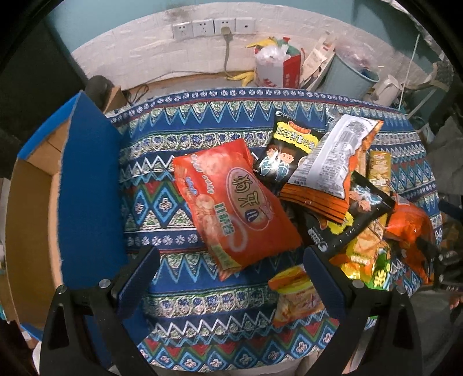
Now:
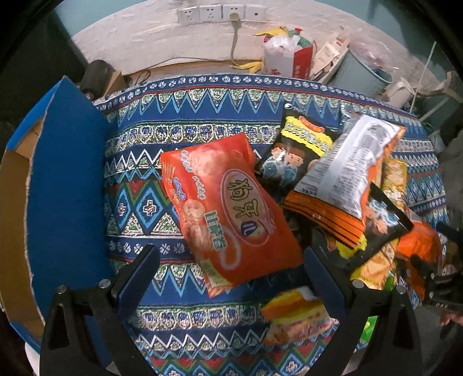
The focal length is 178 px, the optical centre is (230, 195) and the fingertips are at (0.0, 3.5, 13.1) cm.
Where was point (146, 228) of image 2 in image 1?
[163, 222]
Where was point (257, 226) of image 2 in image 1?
[258, 213]
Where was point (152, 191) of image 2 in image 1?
[167, 191]
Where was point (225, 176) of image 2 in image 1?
[230, 174]
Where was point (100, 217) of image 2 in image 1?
[118, 217]
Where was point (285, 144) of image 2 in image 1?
[278, 145]
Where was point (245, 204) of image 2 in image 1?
[247, 195]
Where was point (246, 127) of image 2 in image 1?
[244, 134]
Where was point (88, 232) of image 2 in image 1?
[108, 230]
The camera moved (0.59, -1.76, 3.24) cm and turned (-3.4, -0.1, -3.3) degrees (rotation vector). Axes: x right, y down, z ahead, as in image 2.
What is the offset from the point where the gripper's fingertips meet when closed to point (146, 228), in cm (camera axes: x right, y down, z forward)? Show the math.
Same point in image 1: (163, 222)
Lens distortion: small
Corrected for the turn = (163, 222) rotated by (3.4, 0.1, 3.3) degrees = (163, 207)
Disparity in y = 207 - 228 = -21 px
Pixels from centre = 207 - 195 = 12 px
Depth = (focal length * move down - pixels from centre * move ahead) / disparity = (178 * (-1.76) - 12 * 3.24) / (-21) = (-313.28 - 38.88) / (-21) = -352.16 / (-21) = 16.8 cm
Right of the camera: about -8.7 cm
Down from the camera: about 3.5 cm
Offset = (right, down, depth) - fingertips = (-8.7, 3.5, 16.8) - (0.0, 3.5, 13.1) = (-8.7, 0.0, 3.7) cm
Between the fingers? no
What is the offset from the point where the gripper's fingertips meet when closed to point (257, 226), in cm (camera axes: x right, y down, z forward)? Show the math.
Same point in image 1: (258, 213)
Lens distortion: small
Corrected for the turn = (258, 213) rotated by (3.4, 0.1, 3.3) degrees = (257, 204)
Disparity in y = 204 - 226 = -22 px
Pixels from centre = 204 - 195 = 9 px
Depth = (focal length * move down - pixels from centre * move ahead) / disparity = (178 * (-1.76) - 9 * 3.24) / (-22) = (-313.28 - 29.16) / (-22) = -342.44 / (-22) = 15.6 cm
Right of the camera = (x - centre x) * depth / focal length = (257 - 230) * 15.6 / 178 = 2.4 cm
Down from the camera = (y - centre y) * depth / focal length = (226 - 195) * 15.6 / 178 = 2.7 cm
Offset = (right, down, depth) - fingertips = (2.4, 2.7, 15.6) - (0.0, 3.5, 13.1) = (2.4, -0.8, 2.5) cm
Between the fingers? no
